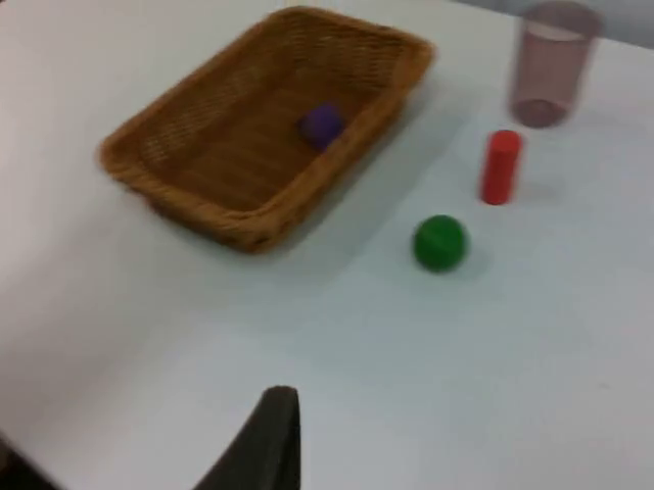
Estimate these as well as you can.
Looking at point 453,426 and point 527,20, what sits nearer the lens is point 453,426.
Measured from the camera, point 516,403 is 17 inches away.
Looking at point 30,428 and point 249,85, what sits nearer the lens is point 30,428.
